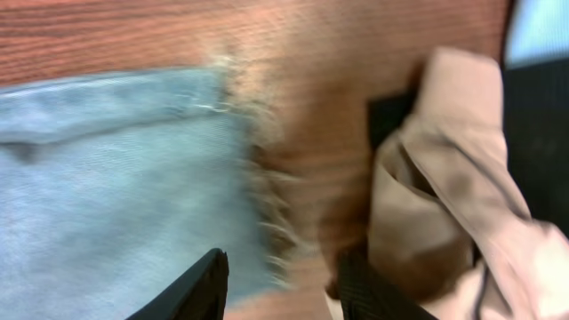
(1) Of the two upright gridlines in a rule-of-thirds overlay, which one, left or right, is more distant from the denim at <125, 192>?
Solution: right
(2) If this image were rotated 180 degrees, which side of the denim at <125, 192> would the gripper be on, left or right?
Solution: left
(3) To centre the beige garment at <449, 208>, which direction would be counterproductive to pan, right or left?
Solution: left
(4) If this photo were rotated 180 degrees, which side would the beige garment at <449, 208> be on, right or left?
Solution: left
